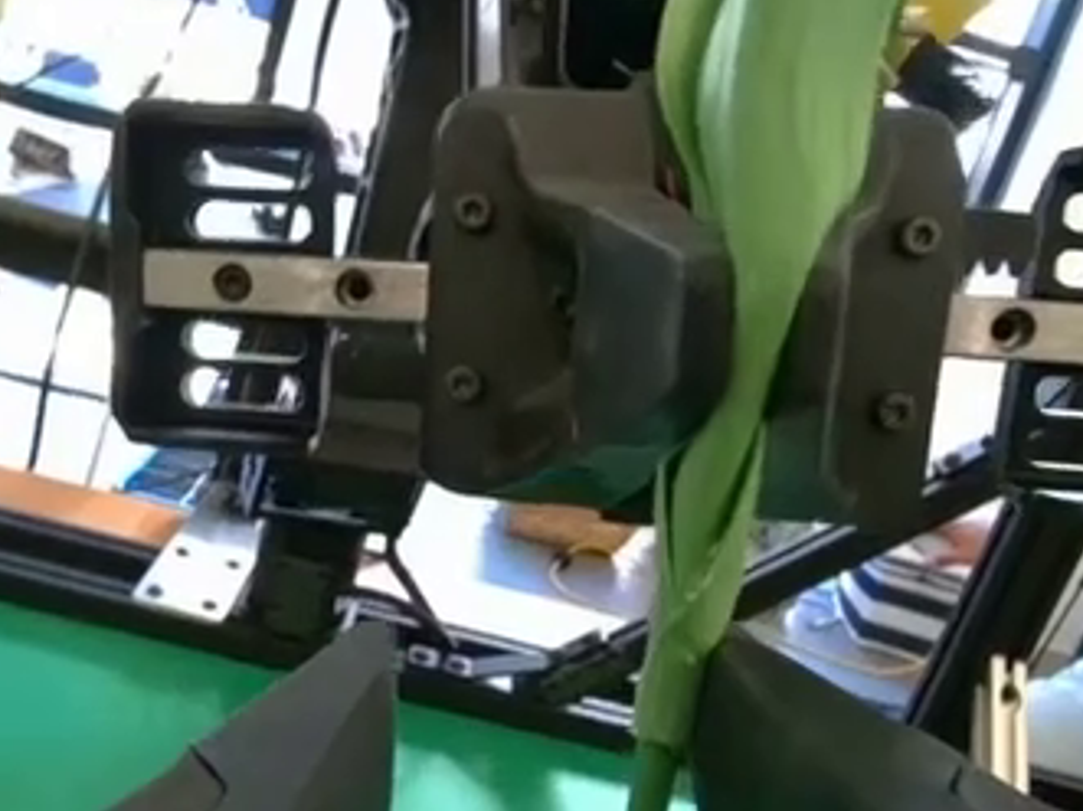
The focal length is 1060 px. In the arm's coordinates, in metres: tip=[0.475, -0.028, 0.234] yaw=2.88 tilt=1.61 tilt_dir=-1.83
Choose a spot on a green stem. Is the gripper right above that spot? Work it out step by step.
Green stem: at (659, 783)
Where the gripper would land: (546, 673)
Error right in the image ≈ 0.013 m
Error up in the image ≈ -0.009 m
Image right, in the arm's axes = (cos(yaw), sin(yaw)) = (cos(2.88), sin(2.88)) = (-0.966, 0.259)
Image up, in the arm's axes = (-sin(yaw), cos(yaw)) = (-0.259, -0.966)
Move = error right · image right + error up · image up = 0.013 · (-0.966, 0.259) + (-0.009) · (-0.259, -0.966) = (-0.010, 0.012) m
New position = tip + move = (0.475, -0.028) + (-0.010, 0.012) = (0.465, -0.016) m
Distance to move = √((-0.010)² + 0.012²) = 0.016 m
Lined up (within 0.02 m)? 0.016 < 0.02, so yes
